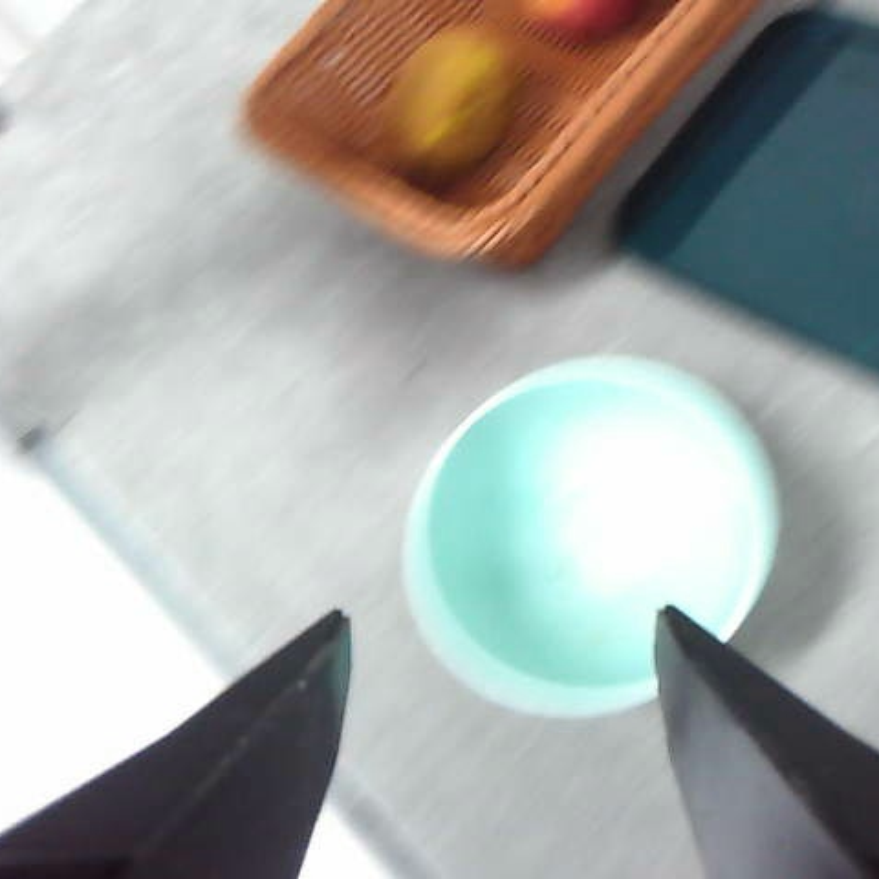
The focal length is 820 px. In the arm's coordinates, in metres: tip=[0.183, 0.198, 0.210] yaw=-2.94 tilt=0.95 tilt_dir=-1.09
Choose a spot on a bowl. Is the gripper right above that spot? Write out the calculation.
Bowl: at (592, 531)
Going straight down, the gripper lands at: (703, 791)
Offset right in the image ≈ -0.031 m
Offset up in the image ≈ 0.095 m
Image right, in the arm's axes = (cos(yaw), sin(yaw)) = (cos(-2.94), sin(-2.94)) = (-0.980, -0.200)
Image up, in the arm's axes = (-sin(yaw), cos(yaw)) = (0.200, -0.980)
Move = offset right · image right + offset up · image up = -0.031 · (-0.980, -0.200) + 0.095 · (0.200, -0.980) = (0.049, -0.087) m
New position = tip + move = (0.183, 0.198) + (0.049, -0.087) = (0.232, 0.111) m
Distance to move = √(0.049² + (-0.087)²) = 0.100 m
Lined up (within 0.02 m)? 0.100 ≥ 0.02, so no
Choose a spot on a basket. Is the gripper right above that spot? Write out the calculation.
Basket: at (522, 184)
Going straight down, the gripper lands at: (703, 791)
Offset right in the image ≈ -0.034 m
Offset up in the image ≈ 0.218 m
Image right, in the arm's axes = (cos(yaw), sin(yaw)) = (cos(-2.94), sin(-2.94)) = (-0.980, -0.200)
Image up, in the arm's axes = (-sin(yaw), cos(yaw)) = (0.200, -0.980)
Move = offset right · image right + offset up · image up = -0.034 · (-0.980, -0.200) + 0.218 · (0.200, -0.980) = (0.077, -0.207) m
New position = tip + move = (0.183, 0.198) + (0.077, -0.207) = (0.260, -0.009) m
Distance to move = √(0.077² + (-0.207)²) = 0.221 m
Lined up (within 0.02 m)? 0.221 ≥ 0.02, so no
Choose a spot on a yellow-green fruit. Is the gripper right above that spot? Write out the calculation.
Yellow-green fruit: at (445, 96)
Going straight down, the gripper lands at: (703, 791)
Offset right in the image ≈ -0.071 m
Offset up in the image ≈ 0.288 m
Image right, in the arm's axes = (cos(yaw), sin(yaw)) = (cos(-2.94), sin(-2.94)) = (-0.980, -0.200)
Image up, in the arm's axes = (-sin(yaw), cos(yaw)) = (0.200, -0.980)
Move = offset right · image right + offset up · image up = -0.071 · (-0.980, -0.200) + 0.288 · (0.200, -0.980) = (0.127, -0.268) m
New position = tip + move = (0.183, 0.198) + (0.127, -0.268) = (0.310, -0.070) m
Distance to move = √(0.127² + (-0.268)²) = 0.297 m
Lined up (within 0.02 m)? 0.297 ≥ 0.02, so no
